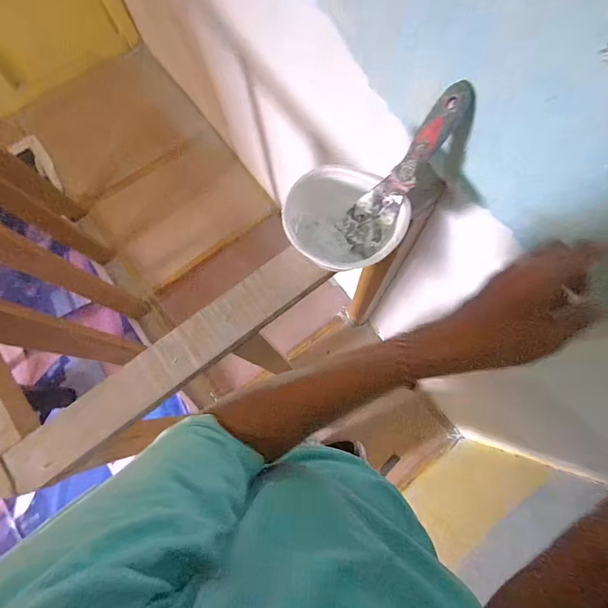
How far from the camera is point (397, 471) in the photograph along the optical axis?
1.189 meters

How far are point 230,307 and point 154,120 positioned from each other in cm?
207.4

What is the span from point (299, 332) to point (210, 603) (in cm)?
124.3

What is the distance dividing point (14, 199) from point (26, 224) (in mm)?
93

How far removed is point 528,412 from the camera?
0.752 m

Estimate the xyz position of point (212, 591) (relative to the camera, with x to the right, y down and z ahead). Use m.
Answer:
(-0.041, 0.129, 0.161)

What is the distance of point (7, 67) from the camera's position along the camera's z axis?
5.222 ft

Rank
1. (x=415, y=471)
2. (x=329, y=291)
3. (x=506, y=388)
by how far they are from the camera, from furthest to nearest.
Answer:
(x=329, y=291) → (x=415, y=471) → (x=506, y=388)

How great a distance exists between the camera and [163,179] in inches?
66.92

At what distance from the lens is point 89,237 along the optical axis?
1.472m

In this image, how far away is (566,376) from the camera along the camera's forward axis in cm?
63.2

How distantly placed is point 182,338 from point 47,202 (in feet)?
4.523

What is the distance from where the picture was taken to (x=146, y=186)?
165.6cm

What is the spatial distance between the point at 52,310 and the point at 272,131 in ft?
3.600

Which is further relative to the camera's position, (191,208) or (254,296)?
(191,208)

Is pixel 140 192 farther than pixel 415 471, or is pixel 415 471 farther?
pixel 140 192

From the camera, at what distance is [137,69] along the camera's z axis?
6.155 feet

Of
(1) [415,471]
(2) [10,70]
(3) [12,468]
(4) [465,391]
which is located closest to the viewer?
(3) [12,468]

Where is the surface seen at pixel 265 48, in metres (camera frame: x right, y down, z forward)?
(-0.077, -0.517, 0.724)

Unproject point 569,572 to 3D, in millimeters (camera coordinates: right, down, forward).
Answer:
(229, 232, 310)

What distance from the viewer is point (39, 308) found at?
4.427 ft

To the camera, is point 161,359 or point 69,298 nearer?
point 161,359

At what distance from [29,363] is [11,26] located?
1.449 m
